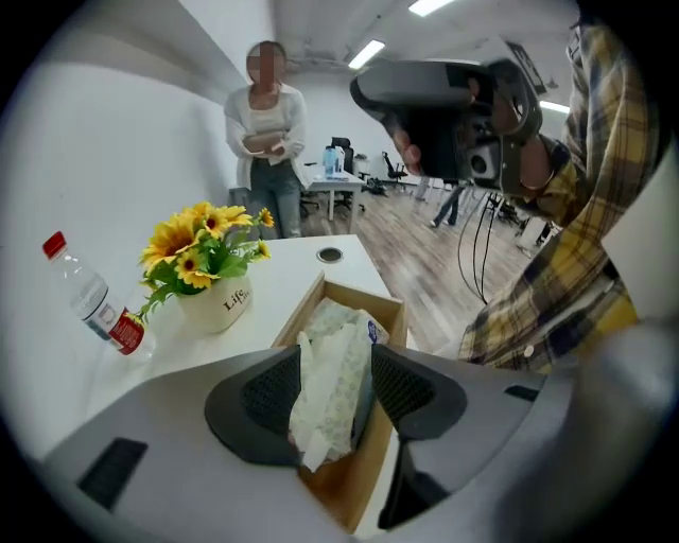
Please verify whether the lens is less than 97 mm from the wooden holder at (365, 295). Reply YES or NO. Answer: NO
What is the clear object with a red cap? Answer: It is a plastic bottle.
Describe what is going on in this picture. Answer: A gripper with dark textured jaws is at a soft, pale patterned packet in an open wooden box on a white table, with potted flowers and a plastic bottle nearby. A person in a plaid shirt holds another handheld device on the right, while someone in a white top stands with folded arms behind the table. The room looks like an office, with desks, chairs and a wood-look floor.
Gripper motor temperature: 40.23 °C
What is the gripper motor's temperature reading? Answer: The gripper motor temperature reads 40.23 °C.
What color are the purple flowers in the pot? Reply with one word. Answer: Yellow
